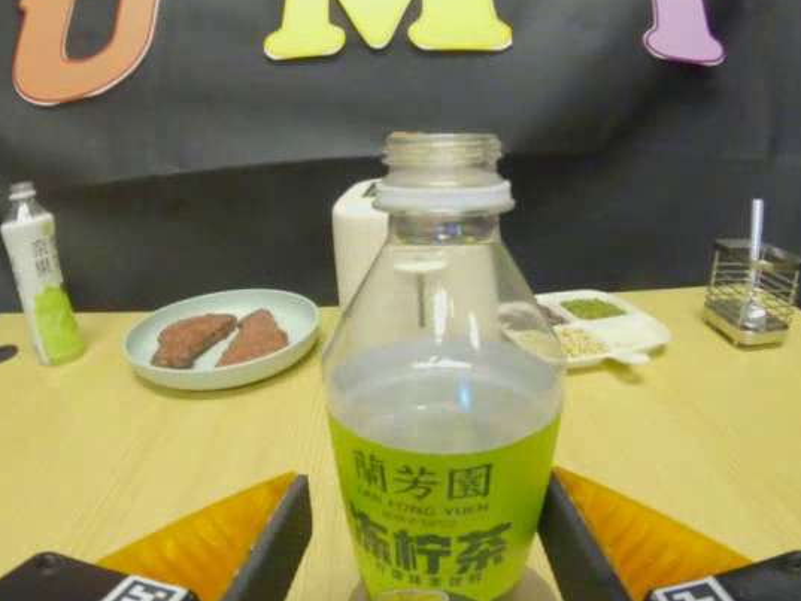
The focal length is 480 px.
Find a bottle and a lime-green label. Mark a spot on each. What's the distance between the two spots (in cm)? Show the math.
Bottle: pixel (440, 351), depth ≈ 10.9 cm
Lime-green label: pixel (440, 507), depth ≈ 10.8 cm
Gap across the image ≈ 4.6 cm
Depth gap = 10.9 - 10.8 = 0.1 cm
Straight-line distance = √(gap across the image² + depth gap²) = √(4.6² + 0.1²) = 4.6 cm
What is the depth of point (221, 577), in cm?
8.3
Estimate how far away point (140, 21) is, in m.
0.477
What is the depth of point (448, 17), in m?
0.531
